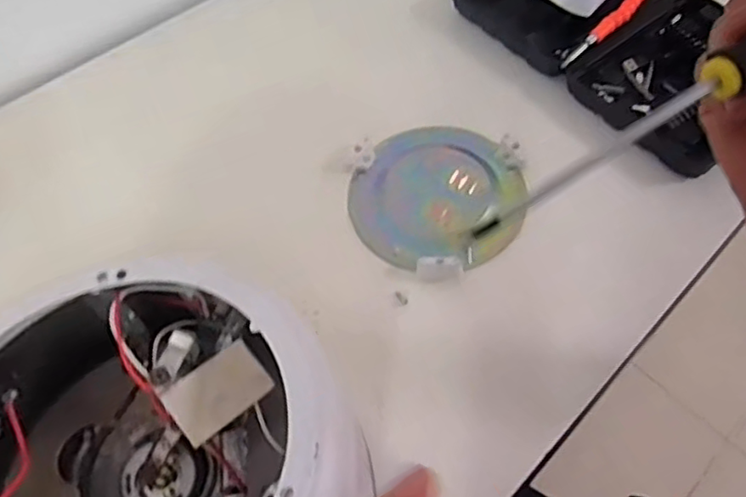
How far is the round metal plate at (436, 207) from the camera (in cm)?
56.9
